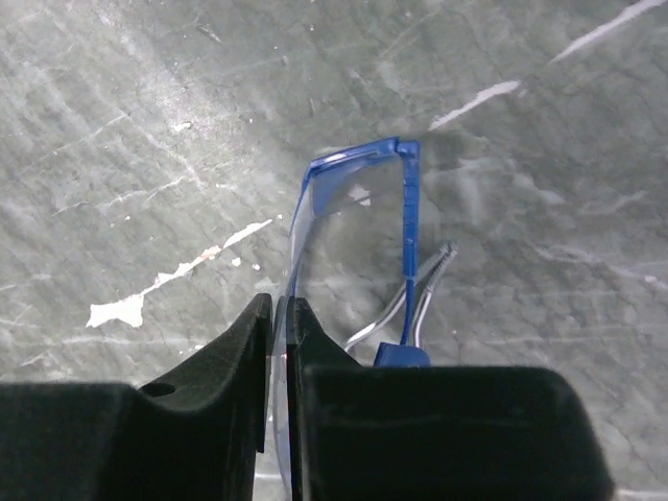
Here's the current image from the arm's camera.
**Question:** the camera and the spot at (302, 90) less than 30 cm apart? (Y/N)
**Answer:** Y

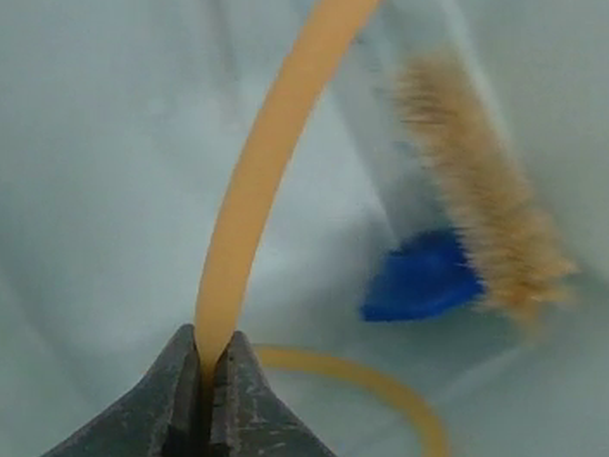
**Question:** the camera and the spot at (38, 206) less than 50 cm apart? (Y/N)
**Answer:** Y

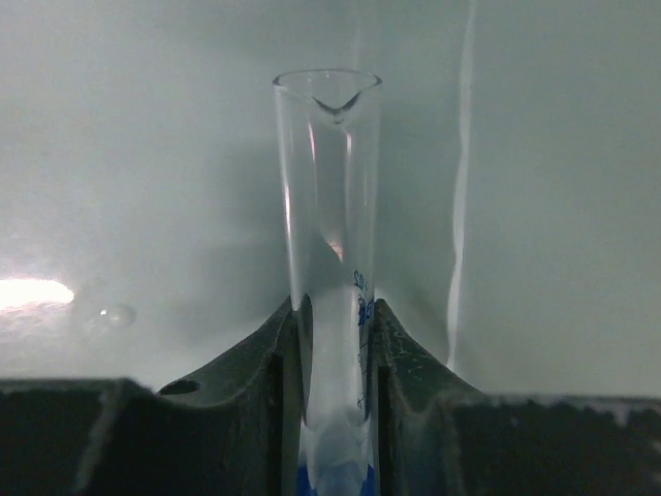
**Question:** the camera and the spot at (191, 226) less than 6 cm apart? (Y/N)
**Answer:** N

